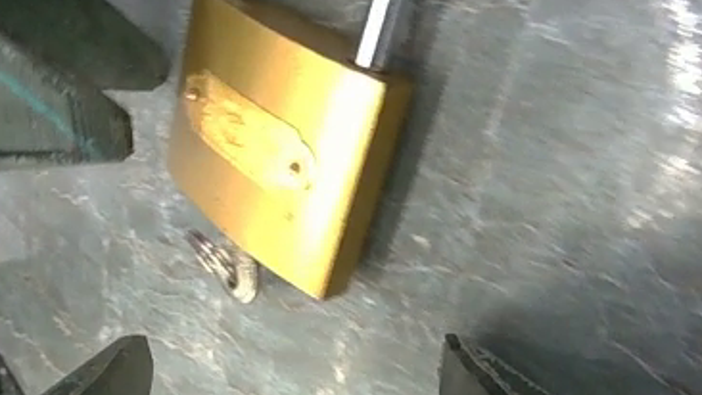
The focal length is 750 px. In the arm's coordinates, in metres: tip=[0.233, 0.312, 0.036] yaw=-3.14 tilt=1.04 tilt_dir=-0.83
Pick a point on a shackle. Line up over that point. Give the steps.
Shackle: at (392, 0)
Where the gripper would land: (389, 332)
Gap right in the picture ≈ 0.011 m
Gap up in the picture ≈ 0.068 m
Picture right, in the arm's axes = (cos(yaw), sin(yaw)) = (cos(-3.14), sin(-3.14)) = (-1.000, -0.002)
Picture up, in the arm's axes = (-sin(yaw), cos(yaw)) = (0.002, -1.000)
Move = gap right · picture right + gap up · picture up = 0.011 · (-1.000, -0.002) + 0.068 · (0.002, -1.000) = (-0.011, -0.068) m
Target = tip + move = (0.233, 0.312) + (-0.011, -0.068) = (0.222, 0.244) m
Distance to move = √((-0.011)² + (-0.068)²) = 0.069 m
Lined up to begin with (within 0.02 m)? 0.069 ≥ 0.02, so no
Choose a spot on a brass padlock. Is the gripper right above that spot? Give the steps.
Brass padlock: at (290, 116)
Where the gripper would land: (389, 332)
Gap right in the picture ≈ -0.012 m
Gap up in the picture ≈ 0.047 m
Picture right, in the arm's axes = (cos(yaw), sin(yaw)) = (cos(-3.14), sin(-3.14)) = (-1.000, -0.002)
Picture up, in the arm's axes = (-sin(yaw), cos(yaw)) = (0.002, -1.000)
Move = gap right · picture right + gap up · picture up = -0.012 · (-1.000, -0.002) + 0.047 · (0.002, -1.000) = (0.012, -0.047) m
Target = tip + move = (0.233, 0.312) + (0.012, -0.047) = (0.245, 0.265) m
Distance to move = √(0.012² + (-0.047)²) = 0.049 m
Lined up (within 0.02 m)? 0.049 ≥ 0.02, so no
